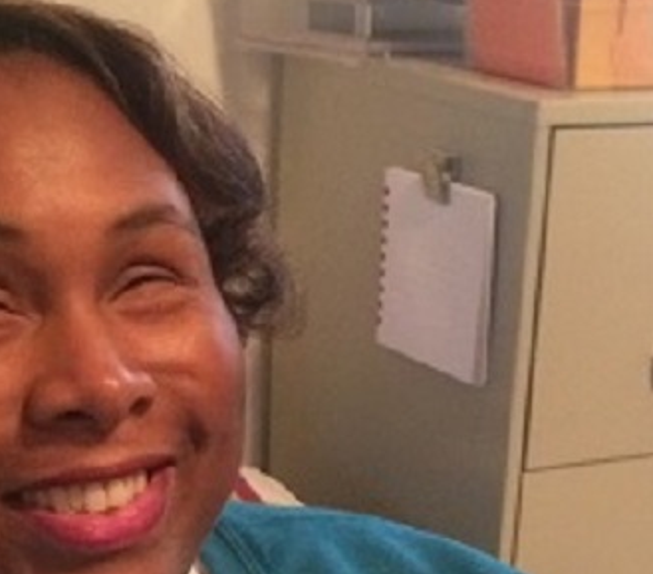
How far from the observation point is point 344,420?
158 cm

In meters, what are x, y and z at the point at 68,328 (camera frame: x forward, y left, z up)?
(0.80, 0.13, -0.02)

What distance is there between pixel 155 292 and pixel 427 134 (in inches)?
22.7

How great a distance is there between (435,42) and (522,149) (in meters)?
0.28

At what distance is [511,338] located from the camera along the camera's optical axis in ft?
4.27

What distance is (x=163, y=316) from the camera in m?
0.86

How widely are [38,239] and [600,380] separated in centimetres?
66

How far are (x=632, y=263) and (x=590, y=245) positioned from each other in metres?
0.05

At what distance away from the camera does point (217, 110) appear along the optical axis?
1.00 m

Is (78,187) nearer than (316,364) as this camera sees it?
Yes

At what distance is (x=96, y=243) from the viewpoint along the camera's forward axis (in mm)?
823

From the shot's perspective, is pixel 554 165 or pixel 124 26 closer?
pixel 124 26

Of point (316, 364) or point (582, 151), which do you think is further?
point (316, 364)

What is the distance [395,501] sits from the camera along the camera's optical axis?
150 centimetres

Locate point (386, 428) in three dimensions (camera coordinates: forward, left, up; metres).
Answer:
(1.51, -0.06, -0.14)

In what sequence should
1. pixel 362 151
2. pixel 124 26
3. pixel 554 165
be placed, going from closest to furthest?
pixel 124 26 → pixel 554 165 → pixel 362 151

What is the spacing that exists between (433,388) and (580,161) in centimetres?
27

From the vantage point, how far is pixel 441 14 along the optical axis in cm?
151

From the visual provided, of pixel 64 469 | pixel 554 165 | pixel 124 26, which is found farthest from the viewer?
pixel 554 165

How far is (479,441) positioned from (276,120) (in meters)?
0.47

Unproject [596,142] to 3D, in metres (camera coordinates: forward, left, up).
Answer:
(1.27, -0.22, 0.12)

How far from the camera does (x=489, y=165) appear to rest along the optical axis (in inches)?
51.6

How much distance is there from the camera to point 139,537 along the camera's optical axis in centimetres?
82
